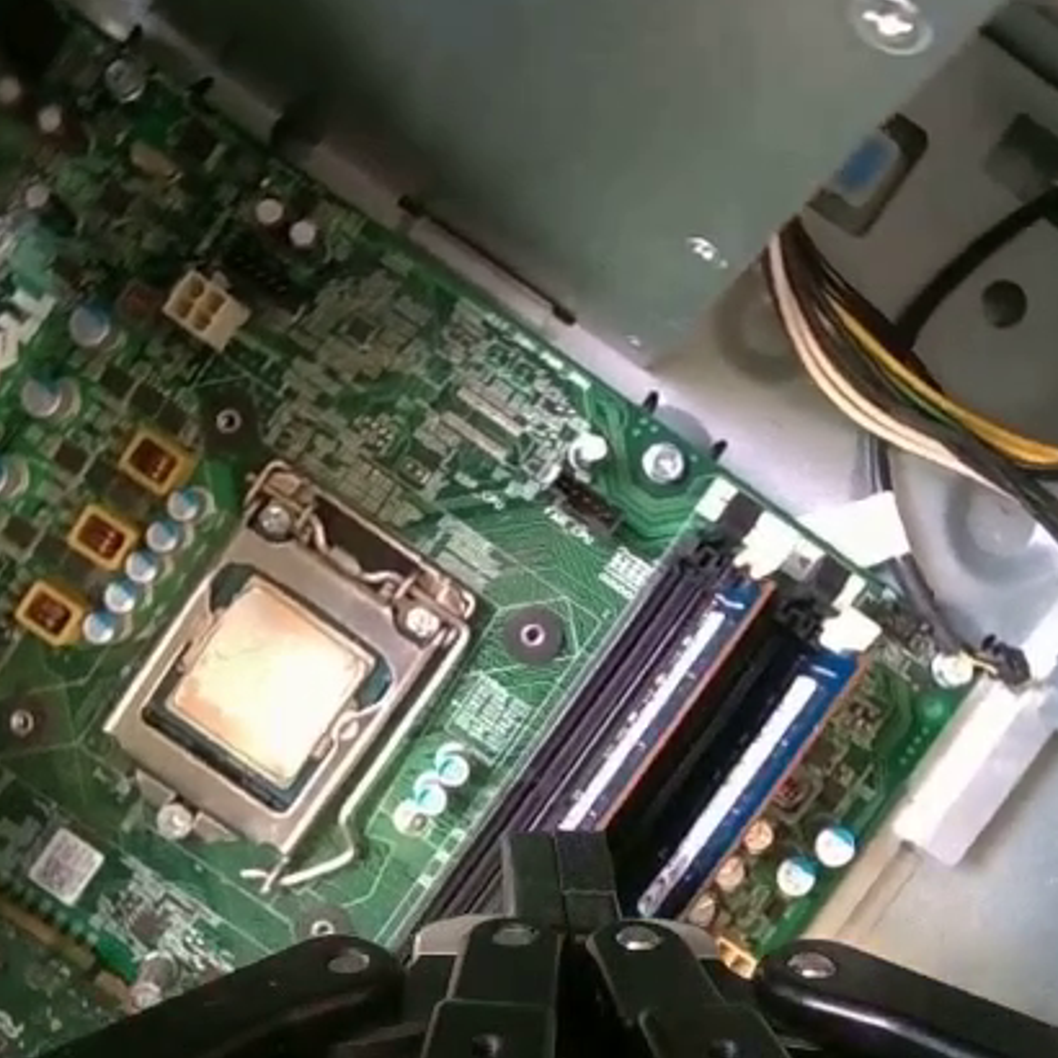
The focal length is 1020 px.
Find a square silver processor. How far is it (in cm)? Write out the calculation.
Position in the image: (274, 700)
Edge pixels: (201, 811), (383, 533)
Apparent size = sqrt((383 - 201)**2 + (811 - 533)**2) = 332 px
Physical size ~ 6.7 cm
Depth = focal length * physical size / apparent size = 1020 * 6.7 / 332 = 20.6 cm
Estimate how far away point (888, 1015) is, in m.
0.103
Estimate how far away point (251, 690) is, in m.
0.203
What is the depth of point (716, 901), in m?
0.202
